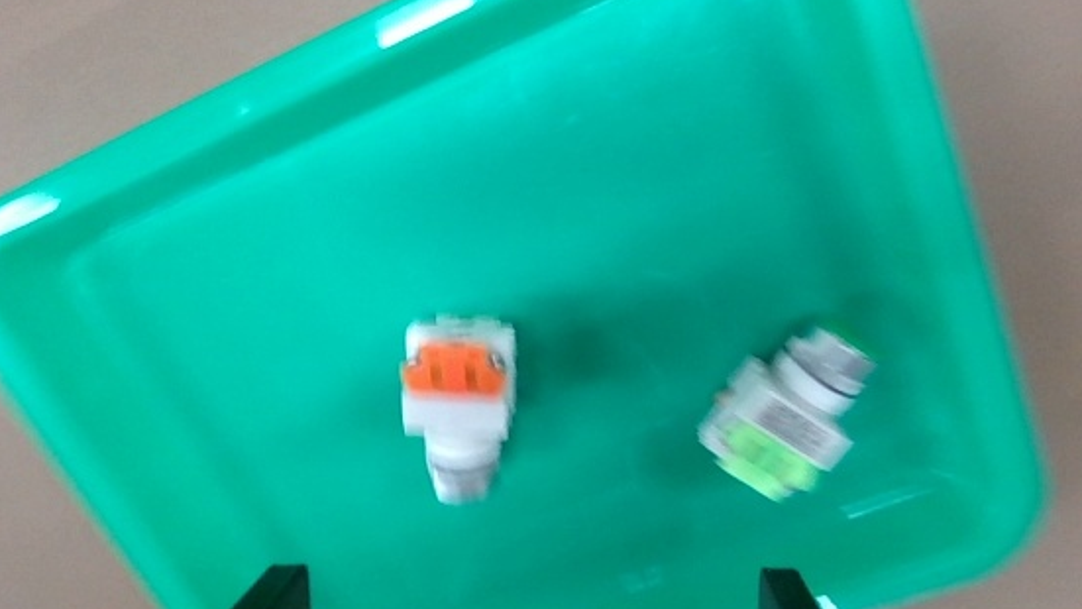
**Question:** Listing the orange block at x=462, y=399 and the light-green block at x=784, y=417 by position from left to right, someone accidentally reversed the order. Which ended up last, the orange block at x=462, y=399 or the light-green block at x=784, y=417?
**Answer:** the orange block

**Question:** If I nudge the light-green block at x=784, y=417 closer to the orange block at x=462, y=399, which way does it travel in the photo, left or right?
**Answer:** left

